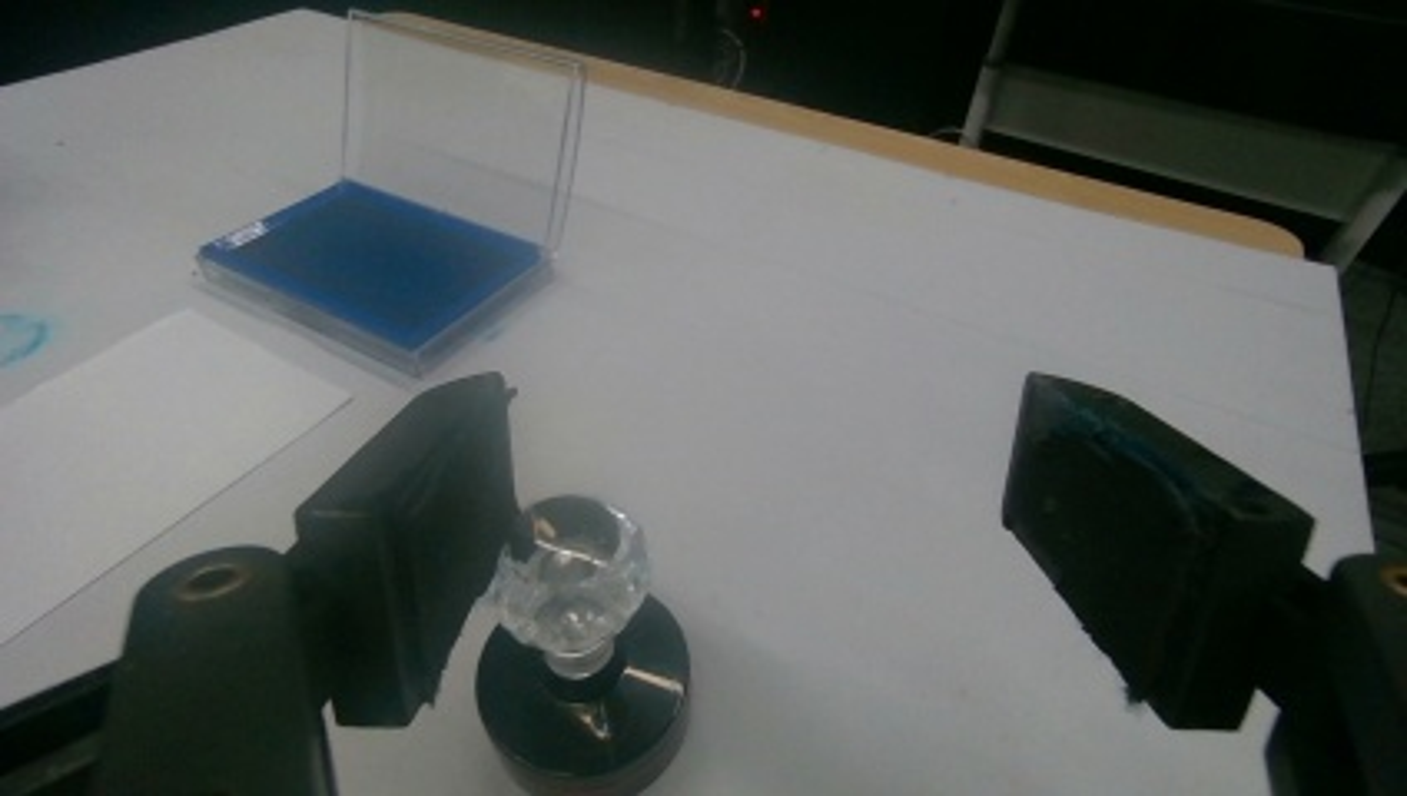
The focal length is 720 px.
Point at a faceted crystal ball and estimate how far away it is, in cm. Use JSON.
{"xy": [569, 588], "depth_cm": 13.5}
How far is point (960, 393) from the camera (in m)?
0.294
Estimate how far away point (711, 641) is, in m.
0.209
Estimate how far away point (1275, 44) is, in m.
1.327
